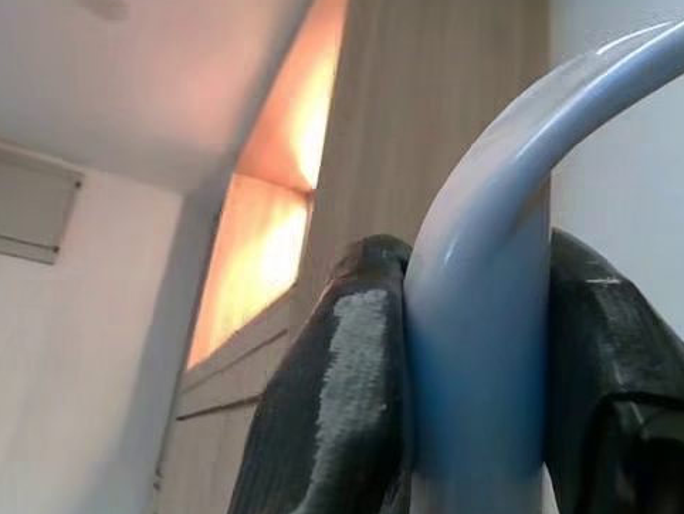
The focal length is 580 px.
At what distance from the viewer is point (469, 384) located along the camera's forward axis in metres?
0.071

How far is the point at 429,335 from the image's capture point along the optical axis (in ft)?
0.231

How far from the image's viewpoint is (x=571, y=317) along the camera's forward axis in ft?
0.224

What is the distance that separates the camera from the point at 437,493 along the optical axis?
0.244 feet

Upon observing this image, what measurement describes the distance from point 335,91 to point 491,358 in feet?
2.924

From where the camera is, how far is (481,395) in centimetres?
7.1

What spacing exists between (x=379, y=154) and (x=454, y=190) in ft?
2.761

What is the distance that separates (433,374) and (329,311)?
0.051 ft

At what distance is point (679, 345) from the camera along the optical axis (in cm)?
6.0

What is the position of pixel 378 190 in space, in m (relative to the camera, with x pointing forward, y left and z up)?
(0.880, -0.057, 0.101)

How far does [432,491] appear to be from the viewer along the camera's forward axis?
74 millimetres

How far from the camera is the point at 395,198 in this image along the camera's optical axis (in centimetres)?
89.4

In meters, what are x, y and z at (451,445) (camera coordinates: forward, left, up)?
(0.073, -0.014, -0.024)

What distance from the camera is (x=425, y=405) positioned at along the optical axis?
7.2cm

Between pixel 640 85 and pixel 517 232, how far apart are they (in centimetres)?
2.1

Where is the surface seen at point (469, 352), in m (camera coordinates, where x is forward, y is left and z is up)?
(0.070, -0.016, -0.012)
